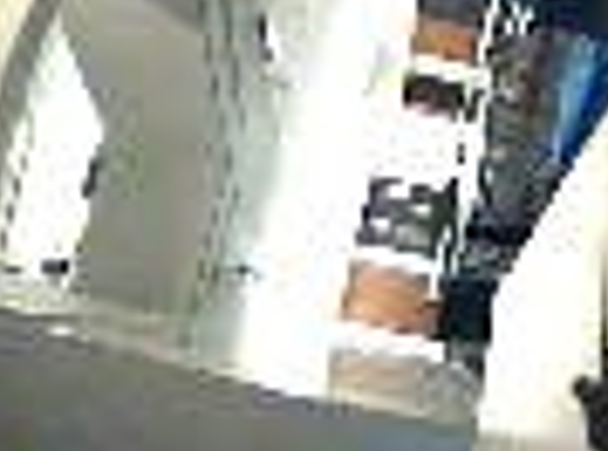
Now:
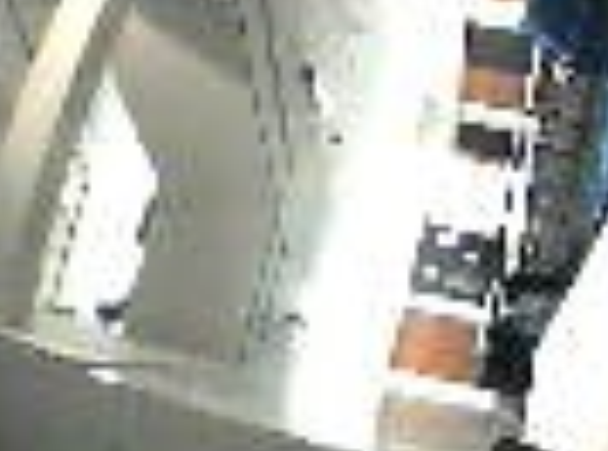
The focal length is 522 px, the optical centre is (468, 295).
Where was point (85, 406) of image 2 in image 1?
[36, 362]
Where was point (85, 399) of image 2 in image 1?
[35, 355]
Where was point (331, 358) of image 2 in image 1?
[281, 308]
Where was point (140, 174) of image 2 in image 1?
[86, 125]
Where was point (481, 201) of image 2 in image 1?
[431, 153]
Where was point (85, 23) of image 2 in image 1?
out of view
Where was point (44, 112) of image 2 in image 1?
out of view
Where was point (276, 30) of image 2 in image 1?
out of view
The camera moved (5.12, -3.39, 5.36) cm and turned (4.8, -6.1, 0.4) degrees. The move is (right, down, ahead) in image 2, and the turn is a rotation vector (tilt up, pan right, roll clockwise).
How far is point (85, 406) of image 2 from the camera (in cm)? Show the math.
Same point in image 1: (36, 362)
Lens distortion: too large to triangulate
Depth by eye ≈ 227.0 cm
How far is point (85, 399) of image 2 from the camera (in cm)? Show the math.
Same point in image 1: (35, 355)
Lens distortion: too large to triangulate
Depth by eye ≈ 227.6 cm
